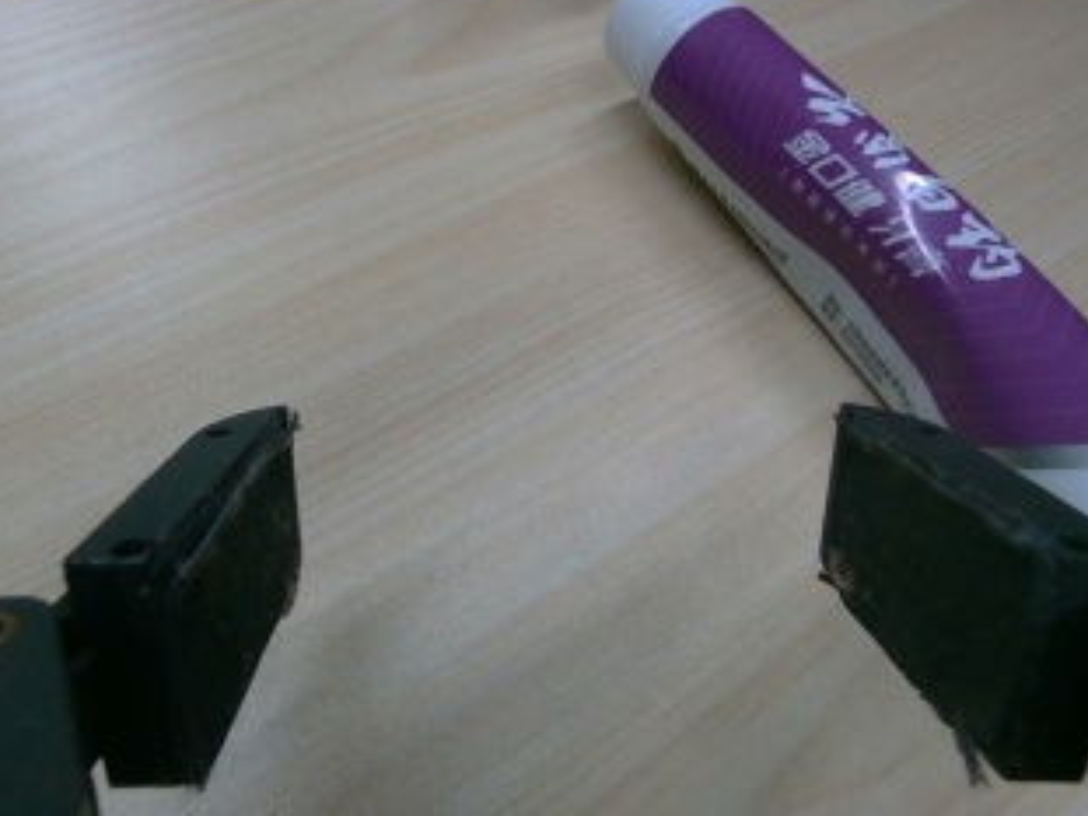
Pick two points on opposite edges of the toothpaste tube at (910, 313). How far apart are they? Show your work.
True size ≈ 3.4 cm
Endpoints: (858, 369), (994, 227)
Size in pixels = sqrt((994 - 858)^2 + (369 - 227)^2) = 197 px
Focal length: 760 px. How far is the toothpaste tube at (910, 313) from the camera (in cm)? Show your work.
Distance from the camera = focal length * true size / size in pixels = 760 * 3.4 / 197 = 13.1 cm
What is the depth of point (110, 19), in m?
0.203
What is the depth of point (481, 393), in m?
0.142
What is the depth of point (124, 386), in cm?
13.8
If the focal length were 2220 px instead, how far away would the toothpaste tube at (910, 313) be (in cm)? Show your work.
Distance from the camera = focal length * true size / size in pixels = 2220 * 3.4 / 197 = 38.3 cm
